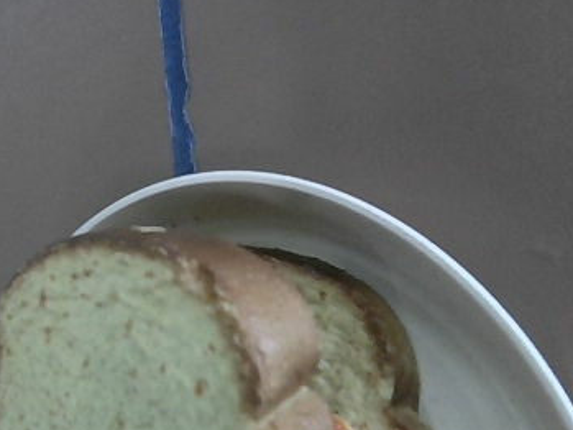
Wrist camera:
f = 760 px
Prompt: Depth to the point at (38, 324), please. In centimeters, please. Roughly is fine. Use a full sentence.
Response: Measured from the camera, the point at (38, 324) is 18 centimeters away.

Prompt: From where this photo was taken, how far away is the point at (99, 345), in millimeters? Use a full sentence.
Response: In this image, the depth of the point at (99, 345) is roughly 172 millimeters.

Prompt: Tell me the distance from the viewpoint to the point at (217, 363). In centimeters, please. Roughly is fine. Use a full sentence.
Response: The camera is separated from the point at (217, 363) by 15 centimeters.

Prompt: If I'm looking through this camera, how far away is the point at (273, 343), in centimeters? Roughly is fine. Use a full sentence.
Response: In camera coordinates, the point at (273, 343) has a depth of 16 centimeters.

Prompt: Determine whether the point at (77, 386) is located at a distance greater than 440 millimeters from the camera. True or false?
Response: False

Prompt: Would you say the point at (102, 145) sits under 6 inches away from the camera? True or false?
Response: False

